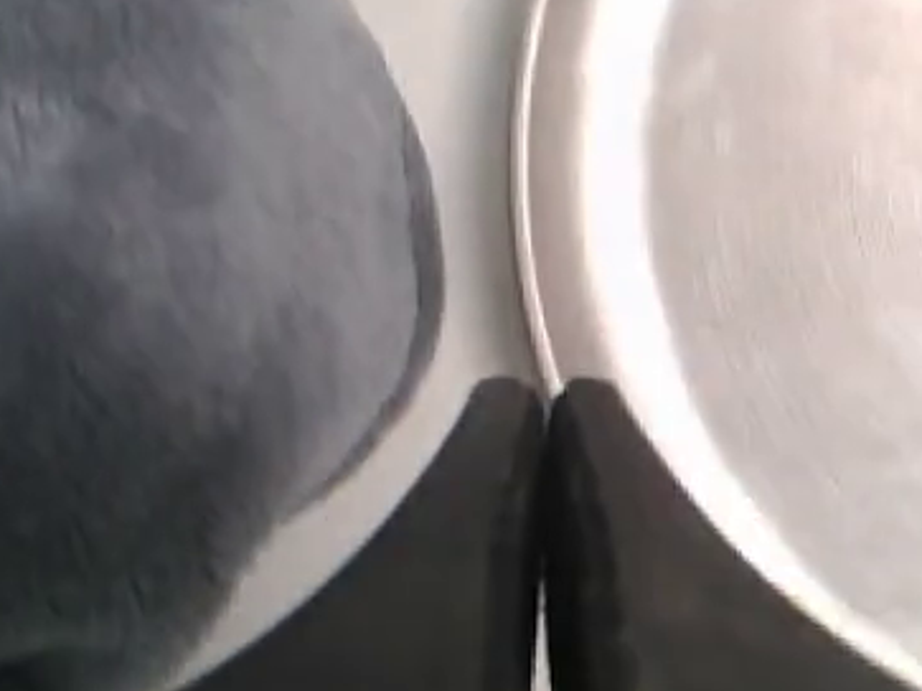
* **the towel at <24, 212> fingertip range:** 8.6 cm.
